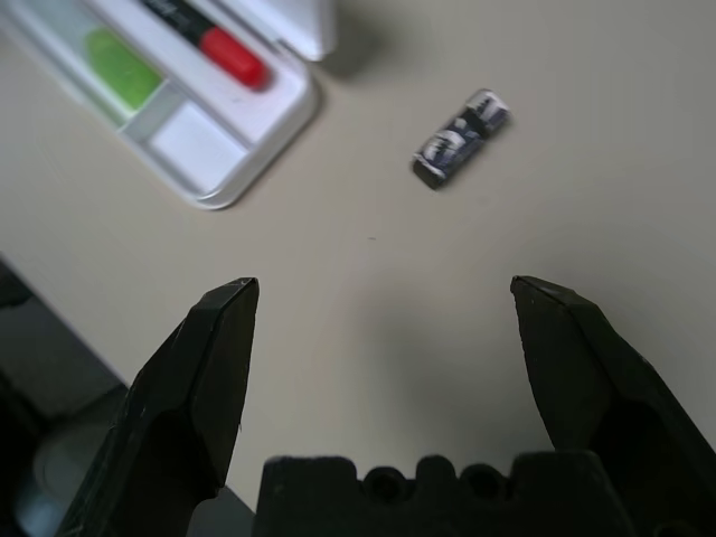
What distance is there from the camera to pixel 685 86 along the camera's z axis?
0.651ft

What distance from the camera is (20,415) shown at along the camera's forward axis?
0.358 meters

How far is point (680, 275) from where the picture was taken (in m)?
0.188

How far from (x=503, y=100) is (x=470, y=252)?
3.02 inches

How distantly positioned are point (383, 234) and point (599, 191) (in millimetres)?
100

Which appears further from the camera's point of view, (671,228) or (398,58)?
(398,58)

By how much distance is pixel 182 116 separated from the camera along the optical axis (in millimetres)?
227

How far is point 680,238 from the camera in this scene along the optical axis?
0.190m

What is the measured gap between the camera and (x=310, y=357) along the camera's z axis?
0.673 feet

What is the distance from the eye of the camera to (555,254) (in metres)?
0.199

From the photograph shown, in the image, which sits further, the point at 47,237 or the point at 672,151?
the point at 47,237

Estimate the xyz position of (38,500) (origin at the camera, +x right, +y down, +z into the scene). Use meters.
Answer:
(-0.226, 0.169, 0.315)

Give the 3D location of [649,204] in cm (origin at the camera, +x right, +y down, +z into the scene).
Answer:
(13.3, -2.8, 19.4)

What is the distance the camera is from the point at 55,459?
0.329m

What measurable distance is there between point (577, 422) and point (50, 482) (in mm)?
374

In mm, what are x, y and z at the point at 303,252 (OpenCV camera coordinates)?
(-23, -8, 214)

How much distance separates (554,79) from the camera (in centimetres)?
20.8

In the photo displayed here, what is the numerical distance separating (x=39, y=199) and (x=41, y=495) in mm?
224

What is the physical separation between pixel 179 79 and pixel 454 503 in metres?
0.241

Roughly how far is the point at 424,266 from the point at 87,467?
0.305 metres

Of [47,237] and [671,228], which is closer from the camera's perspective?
[671,228]
